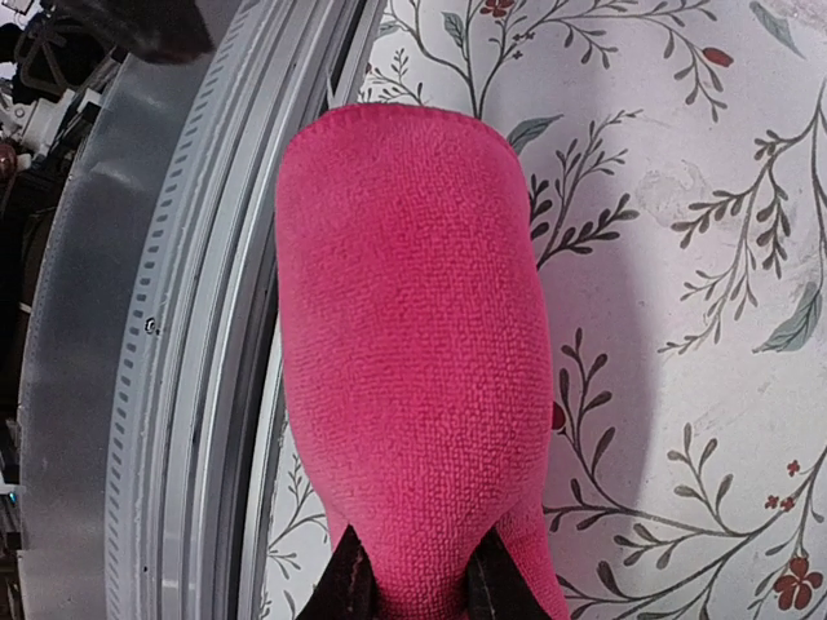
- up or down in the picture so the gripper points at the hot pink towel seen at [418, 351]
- Up
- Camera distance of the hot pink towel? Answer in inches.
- 3.0in
